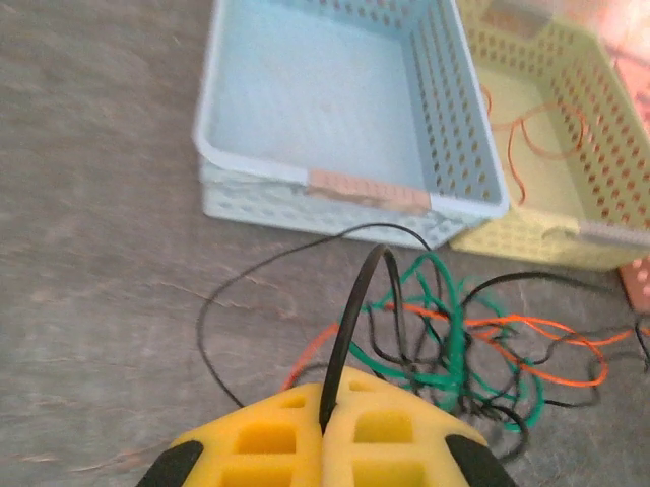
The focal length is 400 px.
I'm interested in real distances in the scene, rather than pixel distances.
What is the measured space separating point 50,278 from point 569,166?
1.691 feet

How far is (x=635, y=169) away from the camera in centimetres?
39.6

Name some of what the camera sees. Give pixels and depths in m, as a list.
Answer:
- blue basket (203, 132): 0.218 m

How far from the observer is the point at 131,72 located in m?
0.323

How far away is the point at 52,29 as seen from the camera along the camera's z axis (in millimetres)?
316

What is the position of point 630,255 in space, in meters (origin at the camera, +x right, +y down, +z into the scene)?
(0.281, 0.010, 0.358)

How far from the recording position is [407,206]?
246 millimetres

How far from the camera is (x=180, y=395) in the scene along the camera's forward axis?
0.765 feet

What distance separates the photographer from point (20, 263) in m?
0.236

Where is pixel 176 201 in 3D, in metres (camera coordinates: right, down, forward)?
(-0.103, -0.031, 0.286)

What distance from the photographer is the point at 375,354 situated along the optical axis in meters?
0.286

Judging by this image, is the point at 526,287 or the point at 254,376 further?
the point at 526,287

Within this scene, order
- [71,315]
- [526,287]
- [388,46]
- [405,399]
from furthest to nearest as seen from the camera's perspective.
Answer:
[388,46] → [526,287] → [71,315] → [405,399]

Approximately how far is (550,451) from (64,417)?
32.7 cm

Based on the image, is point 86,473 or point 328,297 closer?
point 86,473

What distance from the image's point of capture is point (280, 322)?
273mm

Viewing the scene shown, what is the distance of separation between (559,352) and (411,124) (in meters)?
0.249

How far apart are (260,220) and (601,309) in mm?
339
